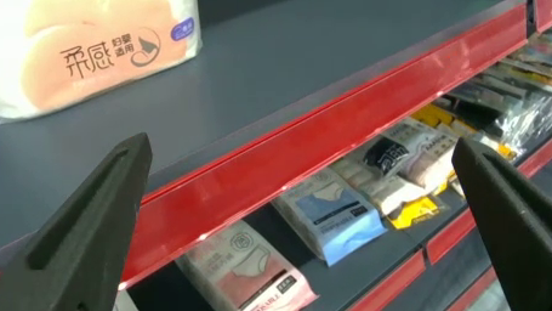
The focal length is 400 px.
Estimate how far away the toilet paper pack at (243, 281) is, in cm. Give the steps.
True span ≈ 12.3 cm
Endpoints: (214, 307), (277, 252)
Apparent span = √((277 − 214)² + (307 − 252)²) = 84 px
Distance = focal length × true span / apparent span = 400 × 12.3 / 84 = 58.6 cm
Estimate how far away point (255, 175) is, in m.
0.252
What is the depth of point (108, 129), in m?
0.252
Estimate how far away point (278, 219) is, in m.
0.705
